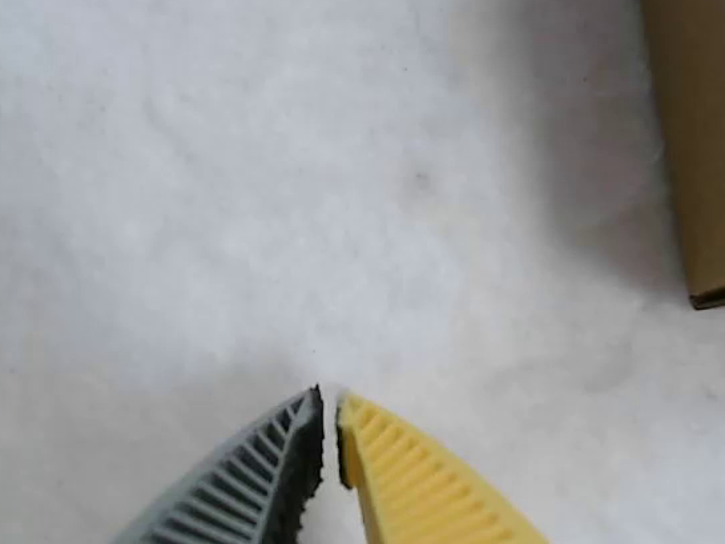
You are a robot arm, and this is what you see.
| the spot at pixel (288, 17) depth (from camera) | 169 millimeters. |
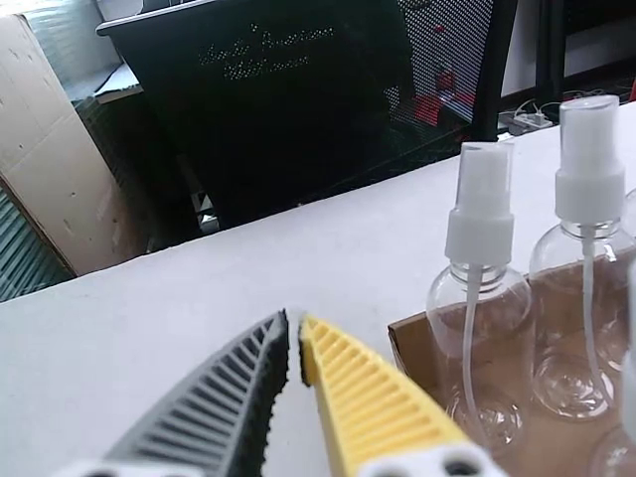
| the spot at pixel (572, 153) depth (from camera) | 166 millimeters. |
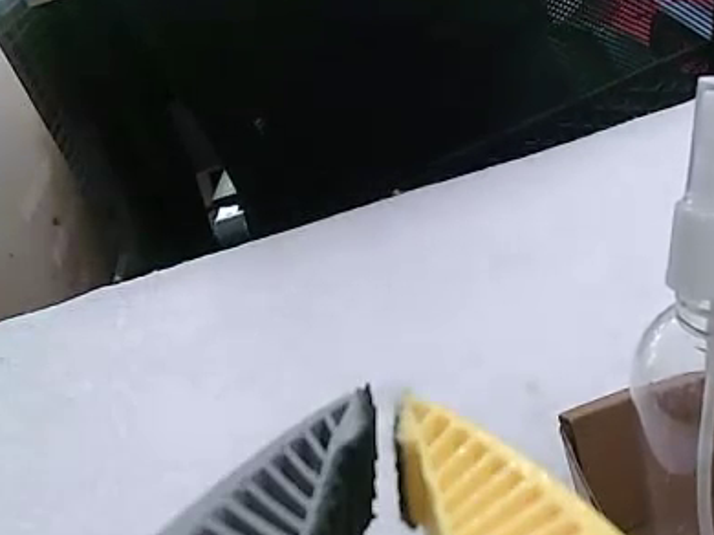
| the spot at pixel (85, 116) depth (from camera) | 1625 millimeters. |
